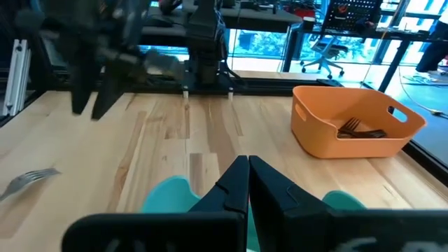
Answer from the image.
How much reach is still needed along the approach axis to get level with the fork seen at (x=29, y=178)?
About 15 centimetres
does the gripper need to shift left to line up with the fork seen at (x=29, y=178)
Yes
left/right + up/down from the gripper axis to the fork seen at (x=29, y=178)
26 centimetres left and 10 centimetres down
